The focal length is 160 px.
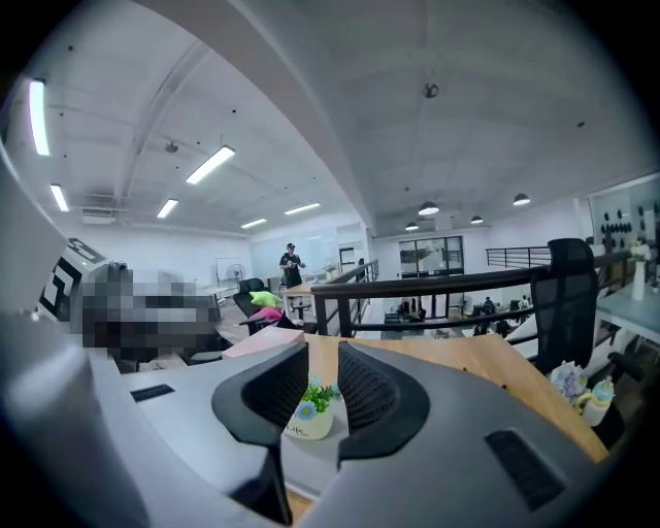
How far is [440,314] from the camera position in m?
6.788

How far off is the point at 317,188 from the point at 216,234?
4.248 m

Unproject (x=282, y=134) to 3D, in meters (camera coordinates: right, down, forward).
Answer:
(-0.861, -2.509, 2.419)

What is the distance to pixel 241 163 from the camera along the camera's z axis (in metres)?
3.023

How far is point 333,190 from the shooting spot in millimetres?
5059

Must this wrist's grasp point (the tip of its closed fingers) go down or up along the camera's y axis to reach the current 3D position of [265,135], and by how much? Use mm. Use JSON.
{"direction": "up", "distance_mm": 2528}

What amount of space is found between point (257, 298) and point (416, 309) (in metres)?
7.697

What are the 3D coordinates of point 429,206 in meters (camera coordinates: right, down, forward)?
(2.545, -1.456, 3.343)

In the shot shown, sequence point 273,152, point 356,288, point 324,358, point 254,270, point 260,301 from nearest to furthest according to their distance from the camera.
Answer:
point 324,358 → point 356,288 → point 260,301 → point 273,152 → point 254,270

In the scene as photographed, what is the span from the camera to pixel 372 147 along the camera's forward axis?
2932 mm

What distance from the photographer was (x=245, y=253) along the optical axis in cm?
649.3

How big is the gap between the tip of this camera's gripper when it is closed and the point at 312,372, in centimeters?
53.6

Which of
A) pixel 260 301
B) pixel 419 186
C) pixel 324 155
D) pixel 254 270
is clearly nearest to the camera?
pixel 324 155

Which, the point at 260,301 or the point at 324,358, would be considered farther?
the point at 260,301

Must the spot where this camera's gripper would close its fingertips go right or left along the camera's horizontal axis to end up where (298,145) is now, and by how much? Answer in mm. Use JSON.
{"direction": "left", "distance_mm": 596}

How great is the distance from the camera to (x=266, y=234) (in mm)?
6269

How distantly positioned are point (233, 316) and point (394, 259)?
664.5 centimetres

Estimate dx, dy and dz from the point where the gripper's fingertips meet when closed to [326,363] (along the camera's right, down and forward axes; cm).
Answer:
(0.5, 34.0, 45.8)

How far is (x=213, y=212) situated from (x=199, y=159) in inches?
123.97

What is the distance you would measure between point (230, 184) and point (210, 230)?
2249mm

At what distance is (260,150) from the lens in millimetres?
2729

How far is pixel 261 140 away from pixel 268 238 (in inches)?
164.07

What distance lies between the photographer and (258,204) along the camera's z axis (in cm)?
542.6

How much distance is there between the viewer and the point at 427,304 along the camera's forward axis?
6.960 m

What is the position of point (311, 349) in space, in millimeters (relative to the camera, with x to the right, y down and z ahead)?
(-72, 399, 690)

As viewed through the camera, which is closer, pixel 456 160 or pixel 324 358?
pixel 324 358
